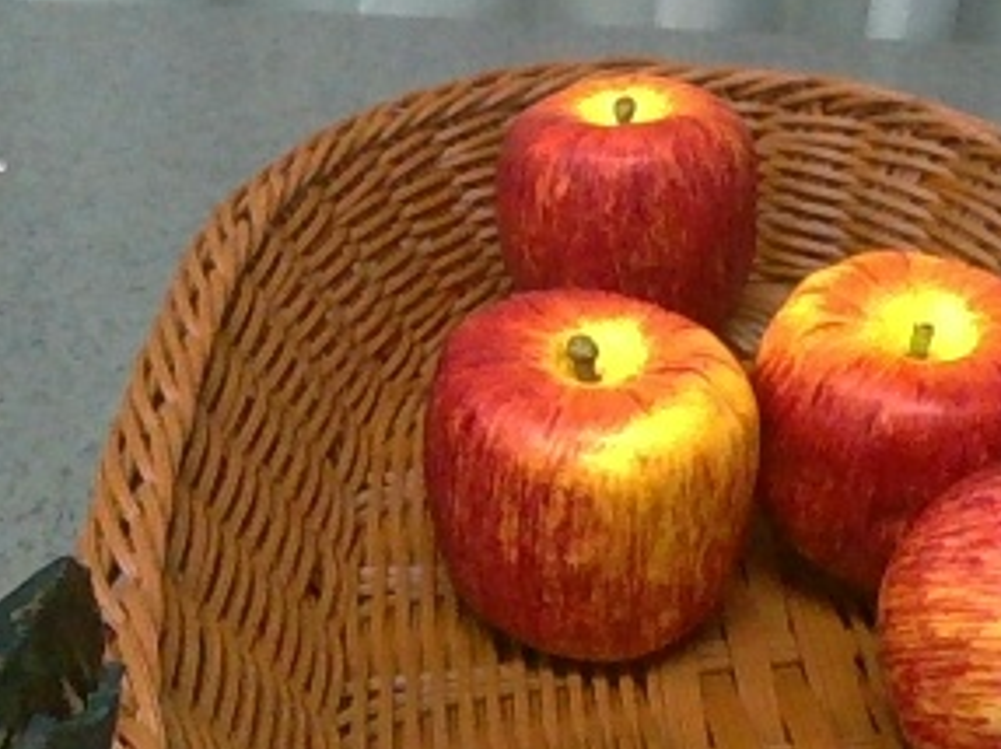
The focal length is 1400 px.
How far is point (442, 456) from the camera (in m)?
0.276
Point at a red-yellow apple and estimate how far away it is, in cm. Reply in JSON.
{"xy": [593, 425], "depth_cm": 26.2}
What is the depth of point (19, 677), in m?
0.082
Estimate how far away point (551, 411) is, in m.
0.265
